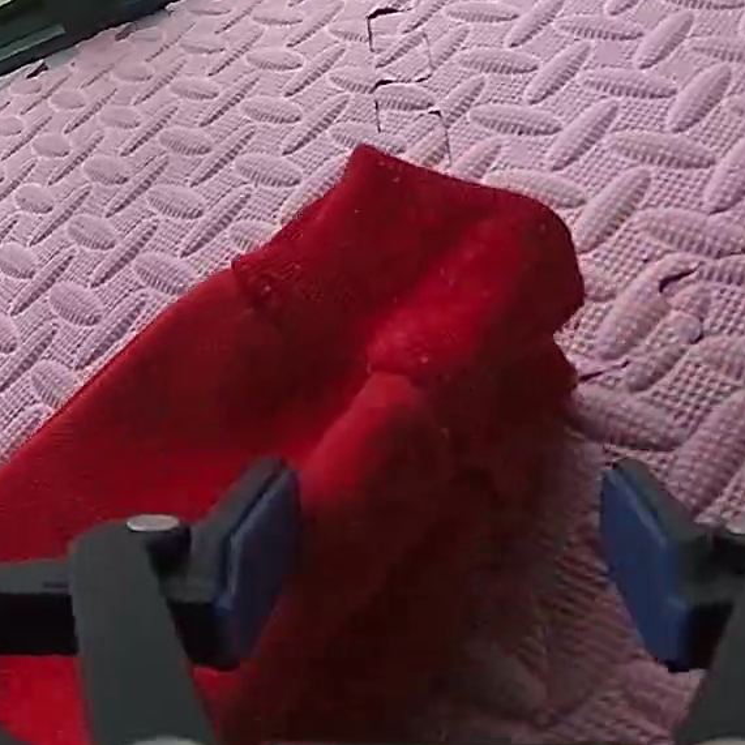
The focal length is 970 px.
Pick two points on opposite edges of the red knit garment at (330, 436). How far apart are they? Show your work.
Actual size ~ 9.1 cm
Edge pixels: (165, 310), (485, 554)
Size in the image = sqrt((485 - 165)**2 + (554 - 310)**2) = 402 px
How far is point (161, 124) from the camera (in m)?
0.388
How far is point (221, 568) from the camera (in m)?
0.099
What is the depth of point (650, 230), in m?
0.258
